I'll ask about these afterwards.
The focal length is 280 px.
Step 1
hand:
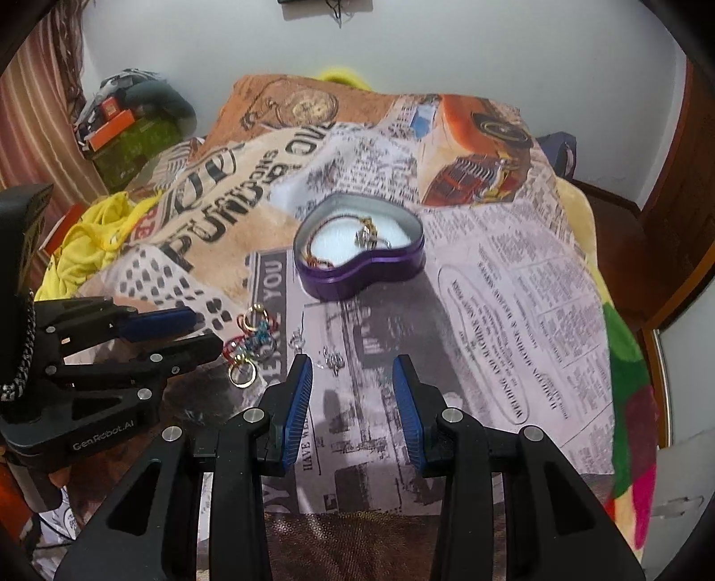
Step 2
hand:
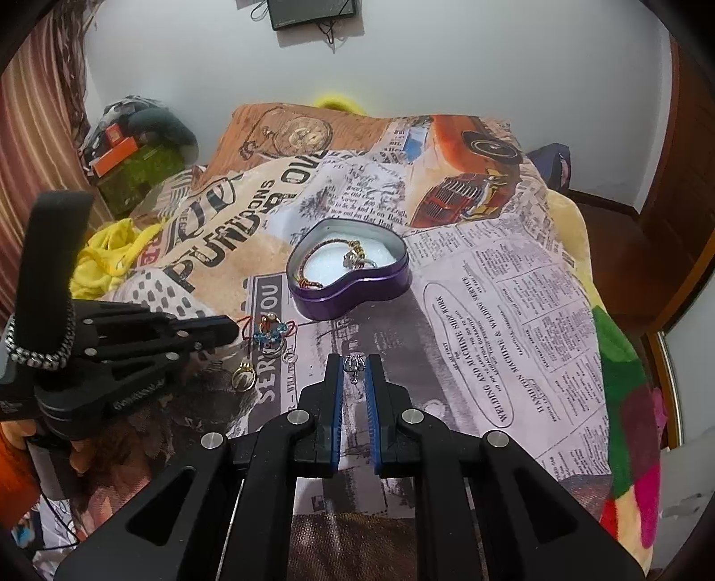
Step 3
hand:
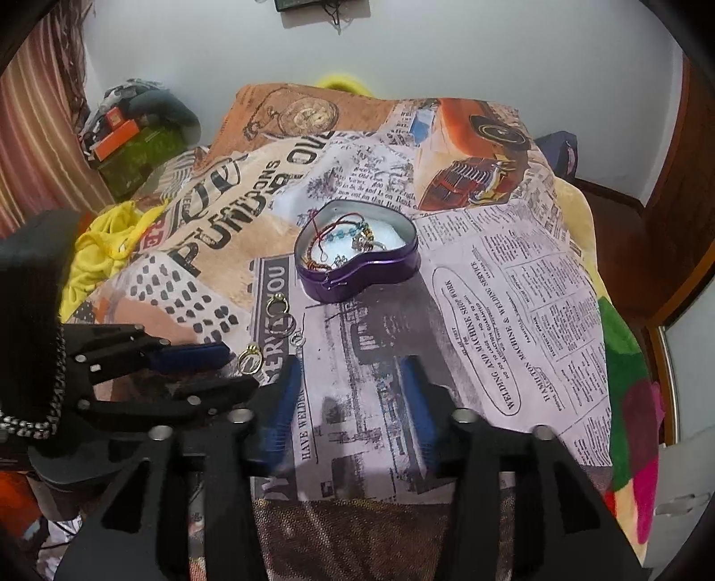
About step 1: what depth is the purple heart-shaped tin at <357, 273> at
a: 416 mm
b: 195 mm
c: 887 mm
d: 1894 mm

b

